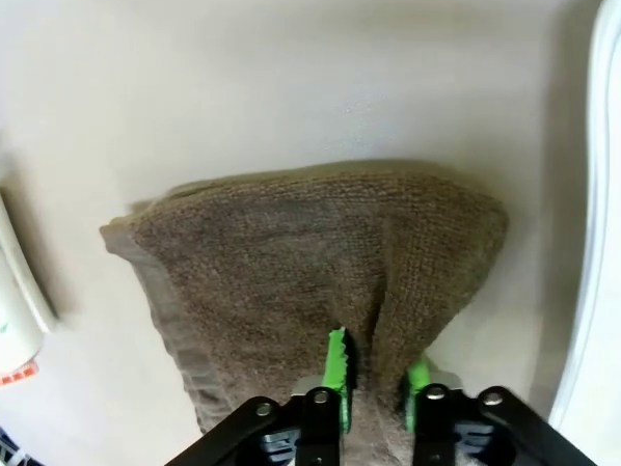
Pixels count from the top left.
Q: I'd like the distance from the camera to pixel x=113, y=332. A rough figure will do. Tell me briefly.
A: 8 inches or so.
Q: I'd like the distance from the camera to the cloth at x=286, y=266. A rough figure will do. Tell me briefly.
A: 6 inches or so.
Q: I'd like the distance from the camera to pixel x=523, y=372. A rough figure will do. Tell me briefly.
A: 6 inches or so.
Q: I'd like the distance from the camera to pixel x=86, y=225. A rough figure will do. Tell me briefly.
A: 7 inches or so.
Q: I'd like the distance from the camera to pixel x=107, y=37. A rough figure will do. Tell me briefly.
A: 5 inches or so.
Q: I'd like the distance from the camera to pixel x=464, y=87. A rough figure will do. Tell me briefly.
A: 4 inches or so.
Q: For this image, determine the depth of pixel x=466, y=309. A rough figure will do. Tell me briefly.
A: Roughly 6 inches.
